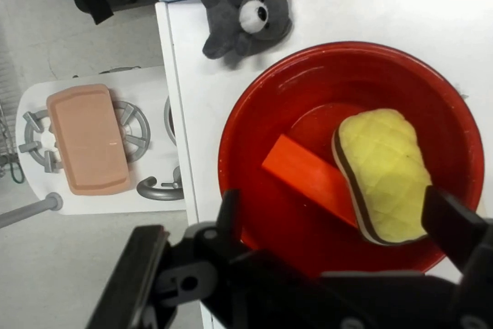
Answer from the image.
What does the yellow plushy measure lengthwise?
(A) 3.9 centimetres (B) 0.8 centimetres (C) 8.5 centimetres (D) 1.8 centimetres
C
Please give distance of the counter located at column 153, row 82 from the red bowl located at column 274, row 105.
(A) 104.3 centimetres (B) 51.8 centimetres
B
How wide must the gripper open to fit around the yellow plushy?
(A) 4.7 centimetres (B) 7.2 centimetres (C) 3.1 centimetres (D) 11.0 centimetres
A
